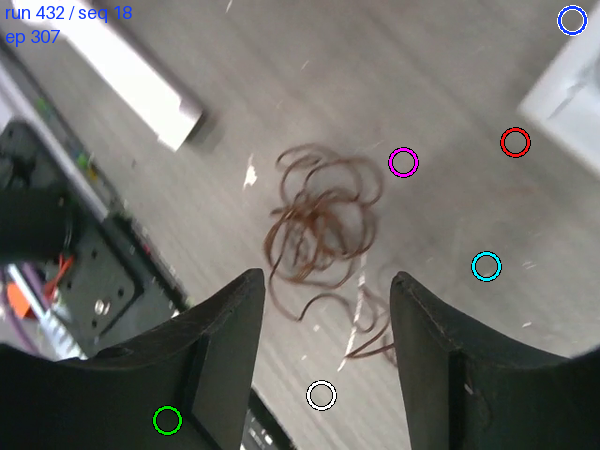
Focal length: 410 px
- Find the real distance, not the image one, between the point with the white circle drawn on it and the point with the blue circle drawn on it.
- The distance of the point with the white circle drawn on it from the point with the blue circle drawn on it is about 27 centimetres.
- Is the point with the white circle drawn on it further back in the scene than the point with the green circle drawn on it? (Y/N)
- Y
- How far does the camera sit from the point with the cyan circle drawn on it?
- The distance from the camera to the point with the cyan circle drawn on it is 23 centimetres.
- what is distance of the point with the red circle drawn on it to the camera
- In camera coordinates, the point with the red circle drawn on it has a depth of 22 centimetres.
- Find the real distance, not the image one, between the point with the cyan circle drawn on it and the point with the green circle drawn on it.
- The distance from the point with the cyan circle drawn on it to the point with the green circle drawn on it is 21 centimetres.
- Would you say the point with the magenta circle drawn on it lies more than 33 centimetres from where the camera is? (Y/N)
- N
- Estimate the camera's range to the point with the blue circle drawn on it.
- From the lens, the point with the blue circle drawn on it is about 20 centimetres away.
